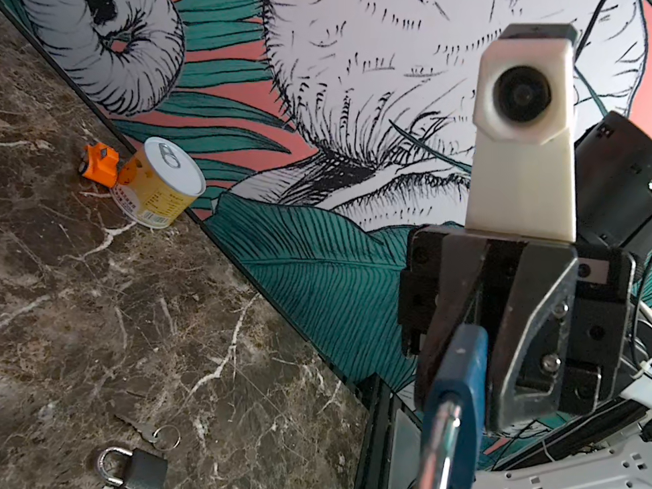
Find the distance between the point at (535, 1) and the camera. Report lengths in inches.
Approximately 21.1 inches
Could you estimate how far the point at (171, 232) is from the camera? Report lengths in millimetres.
Approximately 597 millimetres
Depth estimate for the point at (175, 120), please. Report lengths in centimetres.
Approximately 69.8 centimetres
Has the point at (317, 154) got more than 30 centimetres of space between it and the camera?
Yes
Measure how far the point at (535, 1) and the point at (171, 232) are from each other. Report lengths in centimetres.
Approximately 51.8 centimetres
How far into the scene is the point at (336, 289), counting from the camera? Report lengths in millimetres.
Approximately 723 millimetres
